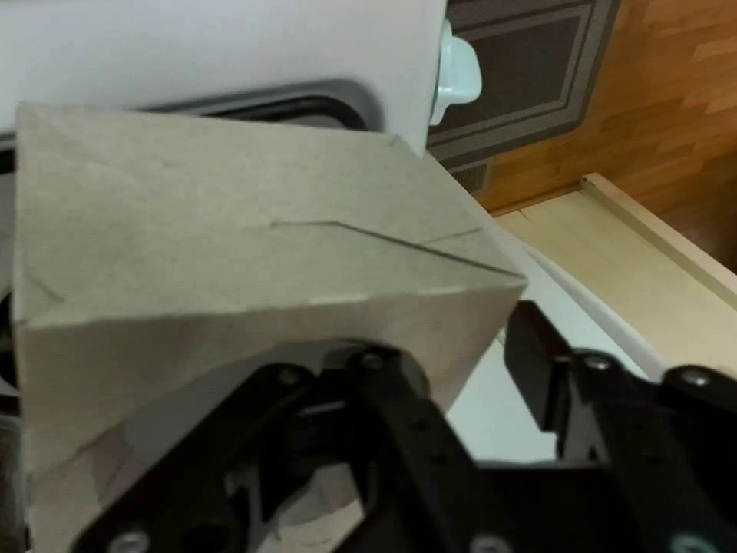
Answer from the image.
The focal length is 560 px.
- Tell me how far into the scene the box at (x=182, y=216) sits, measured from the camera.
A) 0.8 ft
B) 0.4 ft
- B
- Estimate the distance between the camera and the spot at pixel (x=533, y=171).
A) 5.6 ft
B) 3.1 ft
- A
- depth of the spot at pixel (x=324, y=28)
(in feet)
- 0.6 ft
